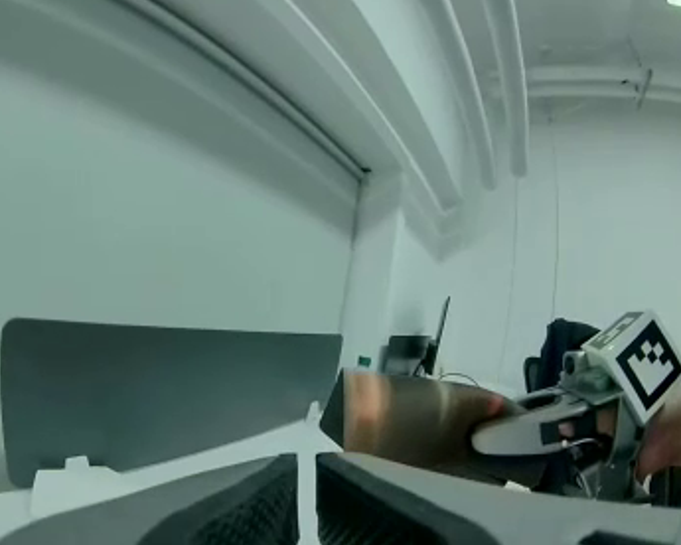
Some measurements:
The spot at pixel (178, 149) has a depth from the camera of 67.7 centimeters.
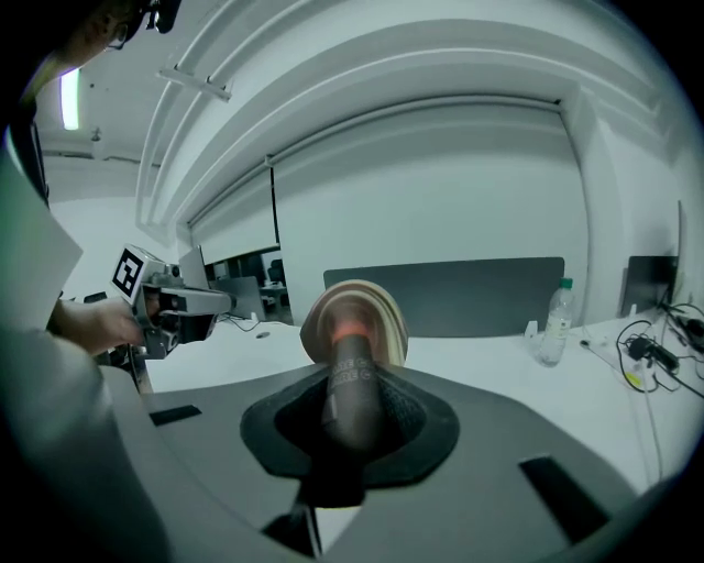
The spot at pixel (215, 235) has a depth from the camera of 136.0 centimeters.
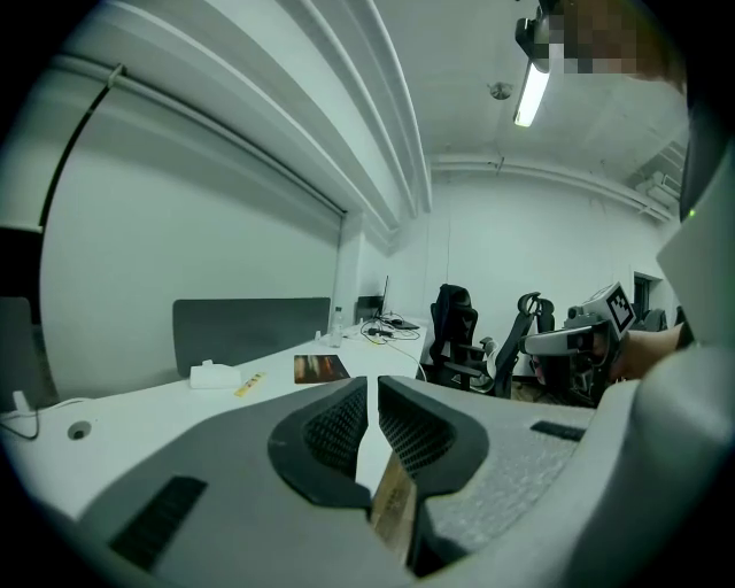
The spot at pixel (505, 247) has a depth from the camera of 190.2 centimeters.
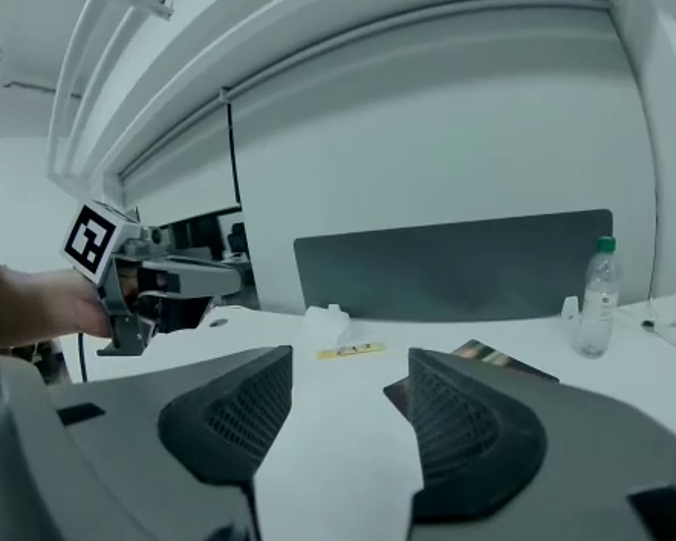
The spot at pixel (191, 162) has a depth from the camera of 116.5 centimeters.
